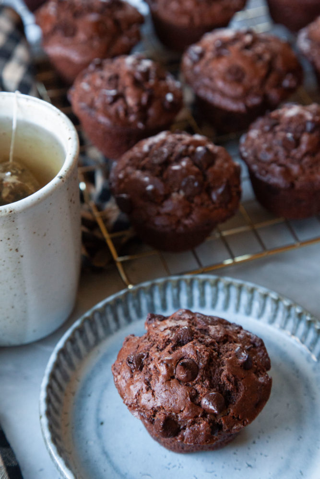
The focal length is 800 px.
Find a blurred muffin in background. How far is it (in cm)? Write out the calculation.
Position in the image: (176, 188)
Edge pixels: (112, 190), (240, 188)
Apparent size = sqrt((240 - 112)^2 + (190 - 188)^2) = 128 px
Actual size ≈ 7.3 cm
Depth = focal length * actual size / apparent size = 800 * 7.3 / 128 = 45.6 cm
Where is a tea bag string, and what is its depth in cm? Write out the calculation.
Position in the image: (14, 127)
Edge pixels: (11, 162), (17, 90)
Apparent size = sqrt((17 - 11)^2 + (162 - 90)^2) = 72 px
Actual size ≈ 3.6 cm
Depth = focal length * actual size / apparent size = 800 * 3.6 / 72 = 40.0 cm
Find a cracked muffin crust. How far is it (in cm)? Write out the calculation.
Position in the image: (193, 380)
Edge pixels: (112, 368), (270, 388)
Apparent size = sqrt((270 - 112)^2 + (388 - 368)^2) = 159 px
Actual size ≈ 7.3 cm
Depth = focal length * actual size / apparent size = 800 * 7.3 / 159 = 36.7 cm
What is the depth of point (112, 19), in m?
0.558
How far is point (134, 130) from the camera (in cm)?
49.6
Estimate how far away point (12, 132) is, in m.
0.403
